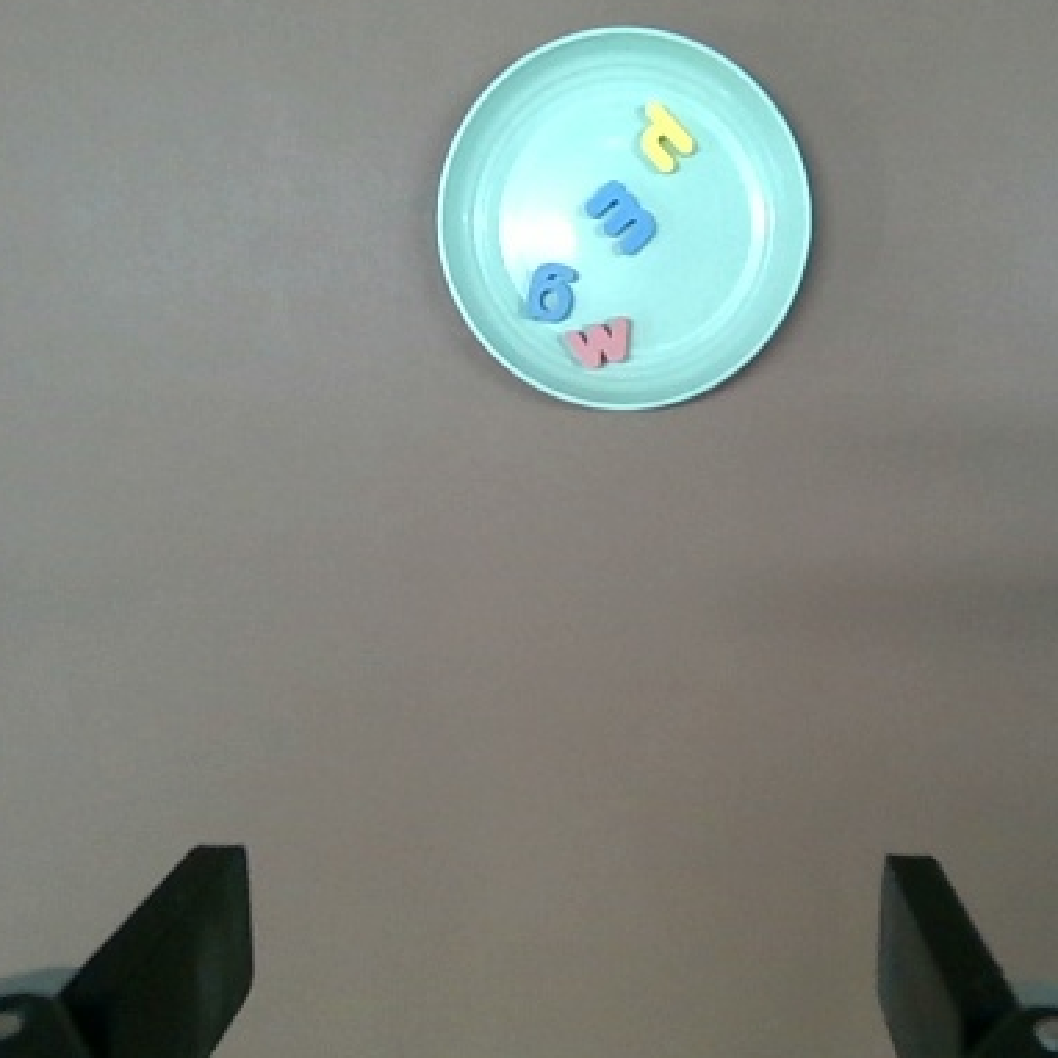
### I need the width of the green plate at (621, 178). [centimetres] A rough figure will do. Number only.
20

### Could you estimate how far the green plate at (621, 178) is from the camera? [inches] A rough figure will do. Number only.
23

